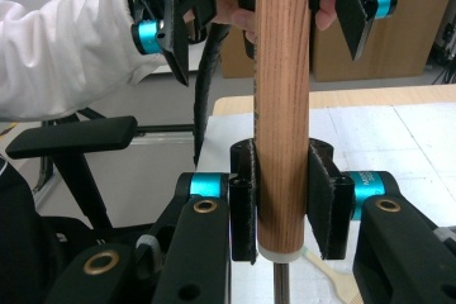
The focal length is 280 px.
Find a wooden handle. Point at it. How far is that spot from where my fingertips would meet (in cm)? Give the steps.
Where the fingertips would meet: pixel (272, 167), depth ≈ 11.2 cm
Wooden handle: pixel (283, 15), depth ≈ 8.0 cm
Forward = object depth - fingertip depth = 8.0 - 11.2 = -3.2 cm
Right of the fingertips ≈ 0.1 cm
Down from the fingertips ≈ -4.6 cm
Straight-line distance = √(forward² + right² + down²) = √((-3.2)² + 0.1² + (-4.6)²) = 5.6 cm
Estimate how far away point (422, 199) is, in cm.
37.6
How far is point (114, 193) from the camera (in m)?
1.299
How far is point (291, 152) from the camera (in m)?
0.086
